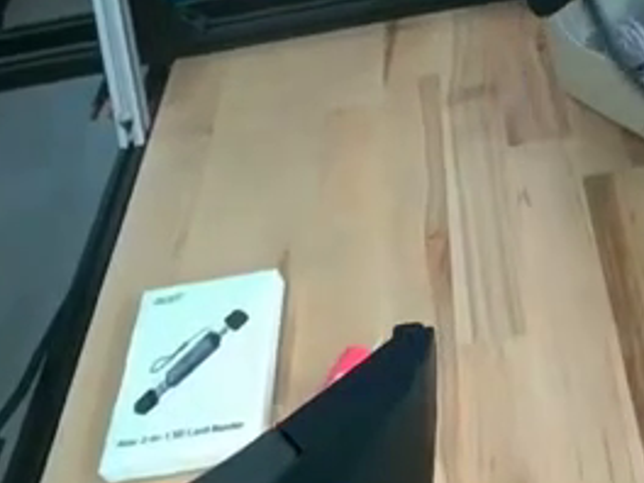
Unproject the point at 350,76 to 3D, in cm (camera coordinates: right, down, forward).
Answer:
(2.4, -13.0, 63.3)

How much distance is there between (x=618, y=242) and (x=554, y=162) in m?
0.082

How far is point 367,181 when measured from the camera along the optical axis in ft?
1.785

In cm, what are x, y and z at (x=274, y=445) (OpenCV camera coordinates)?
(-0.4, 1.8, 7.4)

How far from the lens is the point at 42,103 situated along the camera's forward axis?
239.8 centimetres

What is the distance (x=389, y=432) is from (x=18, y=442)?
44.3 cm

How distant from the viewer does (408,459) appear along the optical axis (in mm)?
85

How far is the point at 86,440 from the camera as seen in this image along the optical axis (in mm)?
473

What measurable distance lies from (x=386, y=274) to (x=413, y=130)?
0.132m

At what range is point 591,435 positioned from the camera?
14.71 inches

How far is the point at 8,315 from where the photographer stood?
1.842 metres

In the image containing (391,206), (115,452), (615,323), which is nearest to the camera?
(615,323)

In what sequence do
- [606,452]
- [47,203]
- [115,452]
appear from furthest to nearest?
[47,203], [115,452], [606,452]

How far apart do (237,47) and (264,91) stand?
7.5 cm

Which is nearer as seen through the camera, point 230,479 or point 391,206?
point 230,479

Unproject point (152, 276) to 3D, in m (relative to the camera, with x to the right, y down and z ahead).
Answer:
(-0.104, 0.022, 0.545)

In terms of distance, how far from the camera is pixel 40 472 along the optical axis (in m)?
0.469

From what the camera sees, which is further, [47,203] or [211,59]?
[47,203]

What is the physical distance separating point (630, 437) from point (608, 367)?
0.042 metres

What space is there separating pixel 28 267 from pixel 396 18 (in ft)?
4.778

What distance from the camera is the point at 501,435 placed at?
0.390m

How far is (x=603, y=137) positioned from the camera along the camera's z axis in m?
0.505

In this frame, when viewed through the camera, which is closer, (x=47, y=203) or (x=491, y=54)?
(x=491, y=54)
